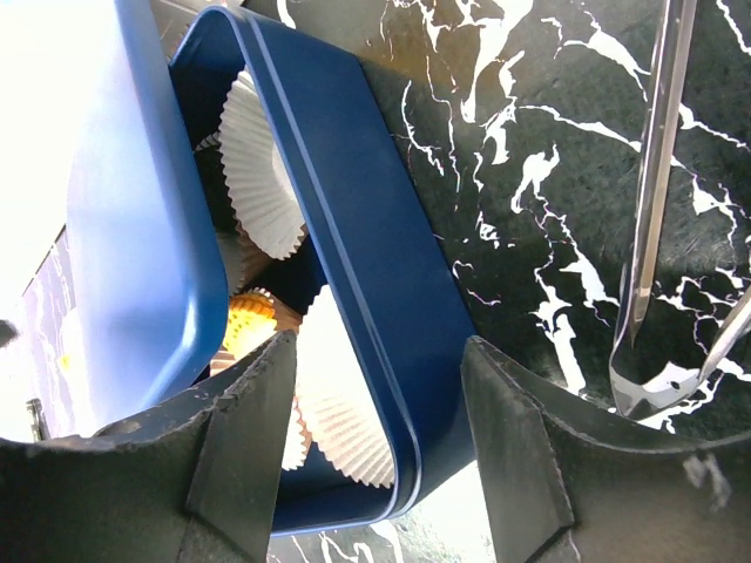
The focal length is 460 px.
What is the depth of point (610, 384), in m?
0.140
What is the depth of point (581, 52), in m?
0.137
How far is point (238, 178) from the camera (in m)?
0.209
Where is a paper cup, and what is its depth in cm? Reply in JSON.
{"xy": [262, 194], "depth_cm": 21.3}
